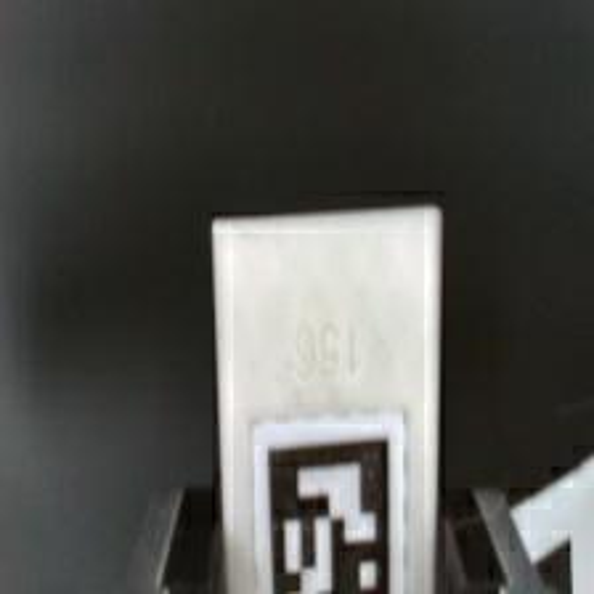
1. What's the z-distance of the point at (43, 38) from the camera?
8.6 cm
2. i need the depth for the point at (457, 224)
10.3 cm
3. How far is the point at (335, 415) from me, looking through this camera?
7.1 cm
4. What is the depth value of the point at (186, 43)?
9.0 cm
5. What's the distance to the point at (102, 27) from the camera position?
8.7 cm
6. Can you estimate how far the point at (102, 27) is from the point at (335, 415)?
6.6 cm
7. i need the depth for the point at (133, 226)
9.4 cm
